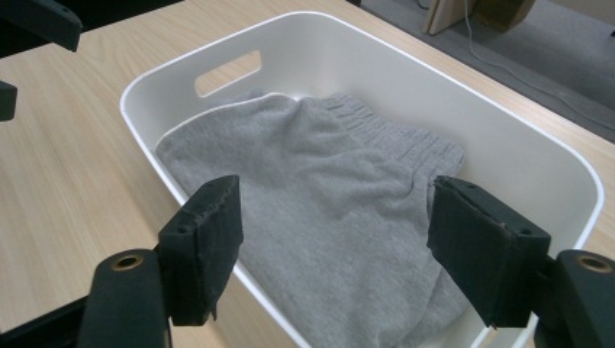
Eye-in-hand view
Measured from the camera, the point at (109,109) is 0.34 meters away.
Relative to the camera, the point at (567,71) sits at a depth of 1.47 meters.
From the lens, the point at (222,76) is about 0.38 meters away.
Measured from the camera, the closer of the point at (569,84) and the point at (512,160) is the point at (512,160).
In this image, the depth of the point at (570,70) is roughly 1.47 meters.
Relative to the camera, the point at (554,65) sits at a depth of 1.49 meters.
